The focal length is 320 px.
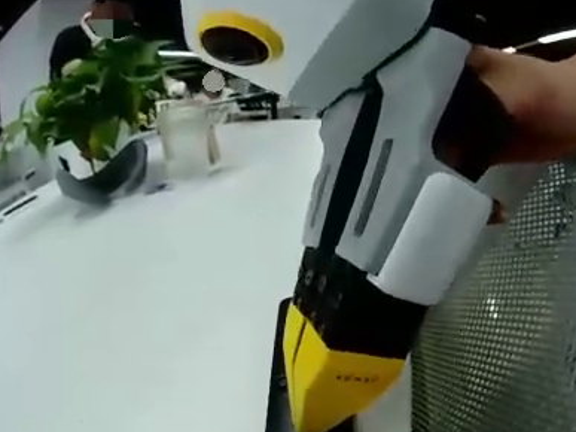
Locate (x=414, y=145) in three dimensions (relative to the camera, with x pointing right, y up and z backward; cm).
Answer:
(2.6, 1.6, -6.3)

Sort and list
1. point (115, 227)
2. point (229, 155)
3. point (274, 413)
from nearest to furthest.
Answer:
point (274, 413) → point (115, 227) → point (229, 155)

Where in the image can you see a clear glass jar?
(186, 136)

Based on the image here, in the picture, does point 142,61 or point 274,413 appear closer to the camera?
point 274,413

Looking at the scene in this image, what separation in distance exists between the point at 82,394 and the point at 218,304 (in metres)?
0.12

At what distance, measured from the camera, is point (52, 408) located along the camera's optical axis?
126mm

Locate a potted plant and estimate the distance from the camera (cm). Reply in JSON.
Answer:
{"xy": [97, 99], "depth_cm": 45.3}

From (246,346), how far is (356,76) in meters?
0.15

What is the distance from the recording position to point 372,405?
13.0cm

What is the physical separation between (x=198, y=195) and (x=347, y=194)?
1.230ft

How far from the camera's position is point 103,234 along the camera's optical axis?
0.36 m

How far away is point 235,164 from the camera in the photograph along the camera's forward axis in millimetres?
606

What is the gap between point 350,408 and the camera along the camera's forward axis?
81 millimetres

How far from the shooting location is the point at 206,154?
1.795 feet

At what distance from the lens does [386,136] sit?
7.6 centimetres

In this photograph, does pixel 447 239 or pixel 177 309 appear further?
pixel 177 309

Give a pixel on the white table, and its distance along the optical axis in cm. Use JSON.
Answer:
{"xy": [90, 359], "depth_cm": 16.6}

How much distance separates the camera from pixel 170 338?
183 millimetres

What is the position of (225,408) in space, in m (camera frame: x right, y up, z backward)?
(-0.034, -0.094, -0.134)
